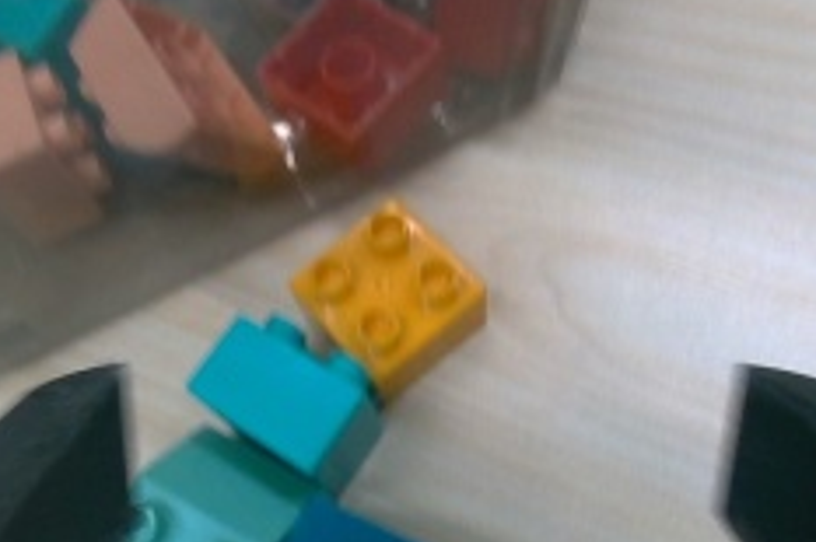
Q: Scanning the picture left to right like English text, which would you reach first, the orange-yellow four-stud brick at <393, 291> or the lighter teal brick at <208, 519>?
A: the lighter teal brick
Q: In a frame centered on the lighter teal brick at <208, 519> with image x pointing right, is the x coordinate of the orange-yellow four-stud brick at <393, 291> positive or negative?
A: positive
Q: In OpenGL-style texture coordinates with v = 0 at the bottom of the image, which has the smaller v, the orange-yellow four-stud brick at <393, 291> or the lighter teal brick at <208, 519>?
A: the lighter teal brick
